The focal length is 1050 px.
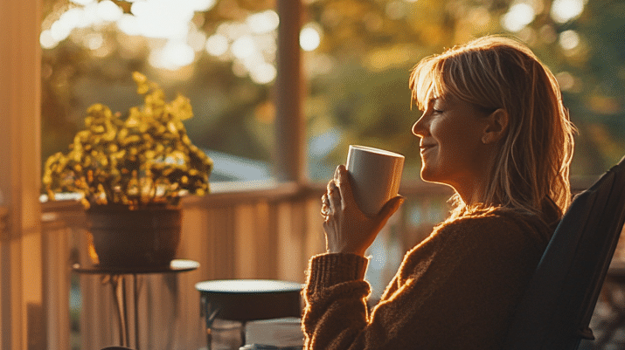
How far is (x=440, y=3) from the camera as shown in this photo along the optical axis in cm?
2350

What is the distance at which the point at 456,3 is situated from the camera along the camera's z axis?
23.6m

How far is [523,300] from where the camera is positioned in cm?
151

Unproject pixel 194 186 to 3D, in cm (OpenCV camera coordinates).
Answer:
(-35, 3, 312)

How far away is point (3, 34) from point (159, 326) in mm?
1910

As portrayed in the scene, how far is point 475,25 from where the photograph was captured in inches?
918

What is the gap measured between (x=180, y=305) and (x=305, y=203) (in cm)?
269

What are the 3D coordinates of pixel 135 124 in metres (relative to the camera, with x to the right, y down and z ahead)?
(-0.51, -0.15, 3.05)

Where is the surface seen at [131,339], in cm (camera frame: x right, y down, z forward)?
(-68, 61, 387)

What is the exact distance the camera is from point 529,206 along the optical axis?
167 cm

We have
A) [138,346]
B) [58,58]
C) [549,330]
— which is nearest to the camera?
[549,330]

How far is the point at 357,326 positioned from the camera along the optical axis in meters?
1.59

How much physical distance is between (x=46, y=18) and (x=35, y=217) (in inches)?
80.6

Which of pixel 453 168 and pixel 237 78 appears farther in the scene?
pixel 237 78

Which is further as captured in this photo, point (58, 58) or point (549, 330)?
point (58, 58)

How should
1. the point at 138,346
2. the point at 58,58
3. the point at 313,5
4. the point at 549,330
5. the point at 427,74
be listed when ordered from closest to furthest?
the point at 549,330, the point at 427,74, the point at 138,346, the point at 58,58, the point at 313,5

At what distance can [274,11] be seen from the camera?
669 cm

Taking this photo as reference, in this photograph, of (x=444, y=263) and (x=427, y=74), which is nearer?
(x=444, y=263)

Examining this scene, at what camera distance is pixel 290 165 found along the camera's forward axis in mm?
6905

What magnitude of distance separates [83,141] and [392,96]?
22548mm

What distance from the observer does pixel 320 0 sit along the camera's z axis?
80.7 ft

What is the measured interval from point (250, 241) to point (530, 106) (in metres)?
4.30

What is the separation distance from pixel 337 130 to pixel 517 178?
25165 millimetres
